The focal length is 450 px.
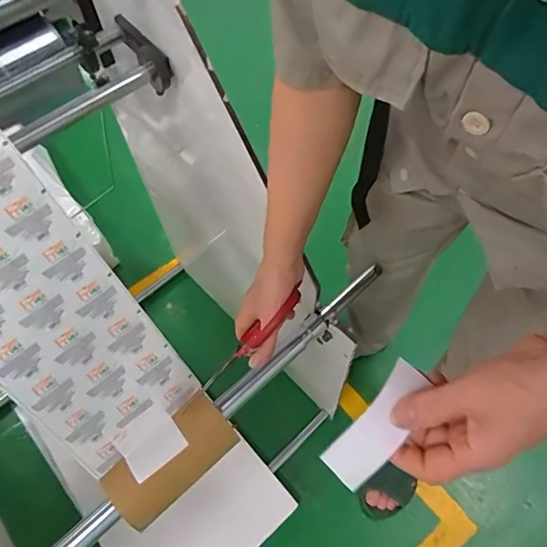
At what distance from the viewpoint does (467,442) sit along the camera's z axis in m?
0.280

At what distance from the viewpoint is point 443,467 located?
282 millimetres

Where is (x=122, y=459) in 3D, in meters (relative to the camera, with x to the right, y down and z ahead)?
(-0.193, 0.237, 0.571)

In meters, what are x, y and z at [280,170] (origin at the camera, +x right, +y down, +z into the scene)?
(0.006, -0.100, 0.435)

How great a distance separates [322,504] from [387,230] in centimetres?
65.3

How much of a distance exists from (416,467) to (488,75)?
238 mm

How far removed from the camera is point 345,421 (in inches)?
41.10

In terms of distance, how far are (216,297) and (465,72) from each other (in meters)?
0.929

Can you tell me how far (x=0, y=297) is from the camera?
0.480m

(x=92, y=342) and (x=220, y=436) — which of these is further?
(x=220, y=436)

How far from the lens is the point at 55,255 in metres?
0.498

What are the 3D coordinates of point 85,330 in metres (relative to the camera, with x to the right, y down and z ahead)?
(-0.223, 0.068, 0.532)

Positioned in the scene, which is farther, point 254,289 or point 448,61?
point 254,289

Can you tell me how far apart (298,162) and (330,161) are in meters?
0.031

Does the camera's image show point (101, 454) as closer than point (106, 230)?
Yes

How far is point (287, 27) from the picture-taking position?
13.09 inches

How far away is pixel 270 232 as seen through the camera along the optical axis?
0.461 metres

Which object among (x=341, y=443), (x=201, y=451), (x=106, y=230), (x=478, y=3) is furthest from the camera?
(x=106, y=230)

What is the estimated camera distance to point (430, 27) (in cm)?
21.8

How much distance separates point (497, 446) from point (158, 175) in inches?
47.01

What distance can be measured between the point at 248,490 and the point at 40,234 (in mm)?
749

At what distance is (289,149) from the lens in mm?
426

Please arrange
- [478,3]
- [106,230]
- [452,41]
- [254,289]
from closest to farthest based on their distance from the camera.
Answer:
1. [478,3]
2. [452,41]
3. [254,289]
4. [106,230]
